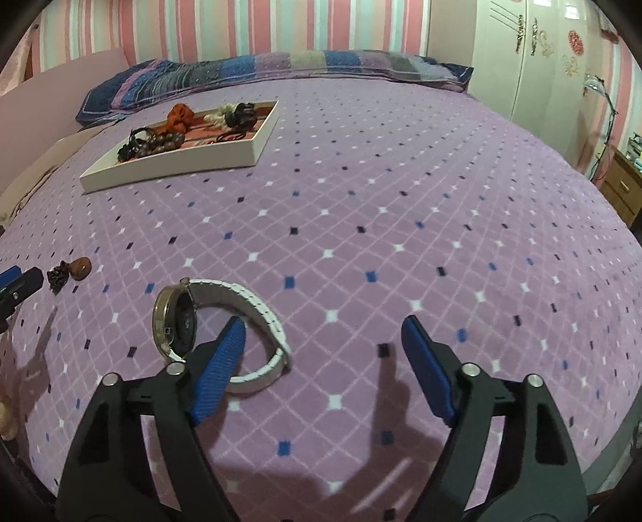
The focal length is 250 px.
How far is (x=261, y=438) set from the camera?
9.9cm

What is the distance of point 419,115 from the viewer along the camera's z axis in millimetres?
492

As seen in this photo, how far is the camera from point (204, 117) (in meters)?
0.395

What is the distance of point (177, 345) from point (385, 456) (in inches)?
4.82

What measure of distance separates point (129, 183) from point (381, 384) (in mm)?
390

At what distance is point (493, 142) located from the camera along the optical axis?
41.5cm

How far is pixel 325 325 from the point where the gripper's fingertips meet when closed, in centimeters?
1.2

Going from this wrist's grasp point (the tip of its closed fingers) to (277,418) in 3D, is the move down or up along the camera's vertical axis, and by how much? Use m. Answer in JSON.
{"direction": "down", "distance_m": 0.047}

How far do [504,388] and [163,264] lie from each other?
22.1 cm

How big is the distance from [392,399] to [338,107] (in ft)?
1.850

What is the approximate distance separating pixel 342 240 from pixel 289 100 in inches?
20.65

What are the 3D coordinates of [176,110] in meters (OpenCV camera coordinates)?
(-0.276, -0.278, 0.358)

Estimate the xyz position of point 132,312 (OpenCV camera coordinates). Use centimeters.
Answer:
(-13.6, 4.1, 13.9)

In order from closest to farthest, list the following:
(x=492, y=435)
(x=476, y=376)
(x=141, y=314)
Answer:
(x=476, y=376), (x=492, y=435), (x=141, y=314)

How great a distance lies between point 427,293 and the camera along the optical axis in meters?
0.153

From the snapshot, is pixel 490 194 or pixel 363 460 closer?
pixel 363 460

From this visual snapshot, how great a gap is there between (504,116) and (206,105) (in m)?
1.647

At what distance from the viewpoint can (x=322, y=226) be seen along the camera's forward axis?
200 millimetres

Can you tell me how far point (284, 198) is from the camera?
0.743ft

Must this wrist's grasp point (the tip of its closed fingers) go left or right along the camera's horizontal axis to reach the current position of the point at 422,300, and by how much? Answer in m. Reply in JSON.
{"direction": "right", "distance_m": 0.065}

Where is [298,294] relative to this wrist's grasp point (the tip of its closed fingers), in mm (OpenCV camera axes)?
(-15, -12, 25)

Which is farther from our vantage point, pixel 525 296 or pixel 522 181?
pixel 522 181

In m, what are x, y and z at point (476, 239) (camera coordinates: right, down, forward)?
(0.141, -0.015, 0.192)

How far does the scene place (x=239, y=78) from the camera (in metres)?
0.875

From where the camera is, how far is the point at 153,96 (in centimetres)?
83.7

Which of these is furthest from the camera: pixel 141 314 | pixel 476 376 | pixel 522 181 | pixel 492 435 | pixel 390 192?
pixel 522 181
